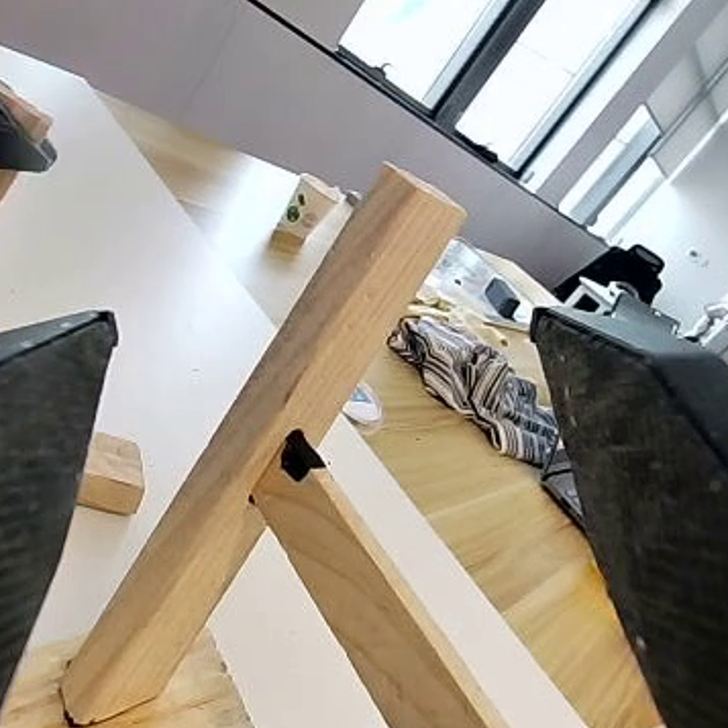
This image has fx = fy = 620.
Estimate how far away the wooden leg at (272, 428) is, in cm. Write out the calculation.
Physical size ≈ 21.5 cm
Edge pixels: (84, 723), (427, 187)
Size in pixels = sqrt((427 - 84)^2 + (723 - 187)^2) = 636 px
Depth = focal length * physical size / size in pixels = 620 * 21.5 / 636 = 21.0 cm
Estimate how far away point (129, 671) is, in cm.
21.8
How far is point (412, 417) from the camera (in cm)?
68.1
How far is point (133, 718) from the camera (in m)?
0.23
